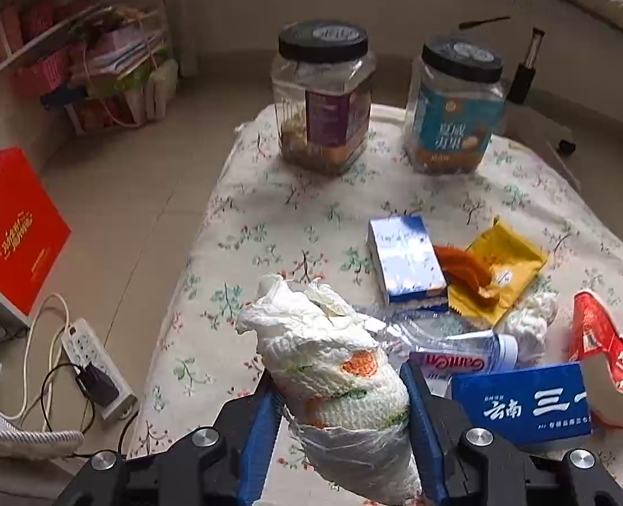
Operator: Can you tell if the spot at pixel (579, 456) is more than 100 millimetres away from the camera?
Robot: No.
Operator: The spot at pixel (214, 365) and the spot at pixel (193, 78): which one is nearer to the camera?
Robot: The spot at pixel (214, 365).
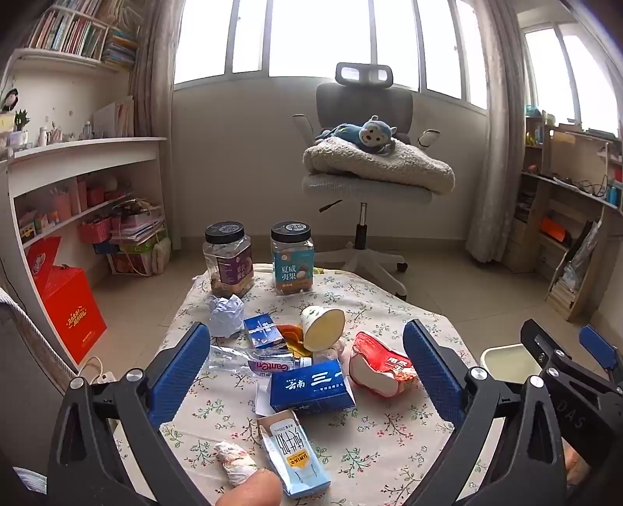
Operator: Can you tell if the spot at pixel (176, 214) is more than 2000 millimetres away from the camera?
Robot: No.
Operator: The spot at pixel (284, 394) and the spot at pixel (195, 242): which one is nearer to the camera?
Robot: The spot at pixel (284, 394).
